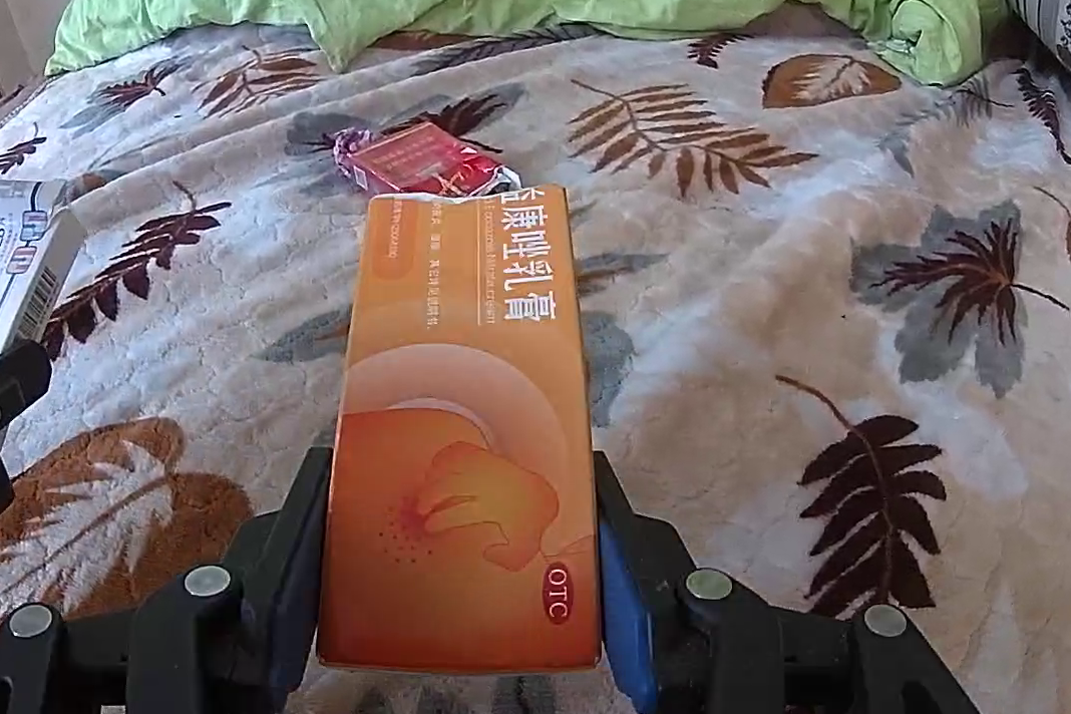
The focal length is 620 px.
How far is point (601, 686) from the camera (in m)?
0.14
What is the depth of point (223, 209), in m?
0.34
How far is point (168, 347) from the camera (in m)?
0.27
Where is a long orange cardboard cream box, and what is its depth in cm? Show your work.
Location: (464, 422)
Edge pixels: (336, 435), (588, 429)
Size in pixels = sqrt((588 - 336)^2 + (435 - 429)^2) = 252 px
Physical size ≈ 4.4 cm
Depth = focal length * physical size / size in pixels = 620 * 4.4 / 252 = 10.8 cm
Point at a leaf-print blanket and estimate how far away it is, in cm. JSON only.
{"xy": [815, 312], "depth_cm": 23.1}
